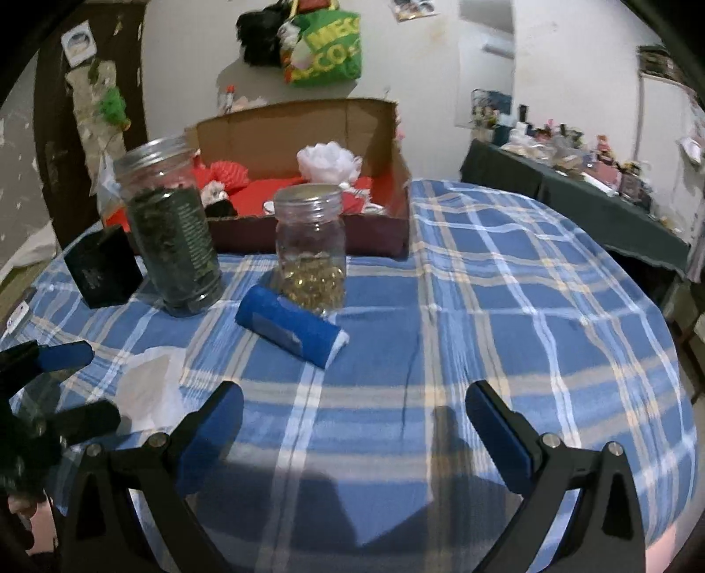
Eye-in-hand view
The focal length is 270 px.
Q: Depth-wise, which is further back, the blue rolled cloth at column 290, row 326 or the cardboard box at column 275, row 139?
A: the cardboard box
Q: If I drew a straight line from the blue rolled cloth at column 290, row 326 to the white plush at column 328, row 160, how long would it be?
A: 266 mm
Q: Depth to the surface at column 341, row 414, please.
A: 125 mm
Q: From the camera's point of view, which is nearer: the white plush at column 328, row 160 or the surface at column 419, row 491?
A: the surface at column 419, row 491
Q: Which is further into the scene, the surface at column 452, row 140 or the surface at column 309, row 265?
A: the surface at column 452, row 140
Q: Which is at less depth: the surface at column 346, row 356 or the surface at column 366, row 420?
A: the surface at column 366, row 420
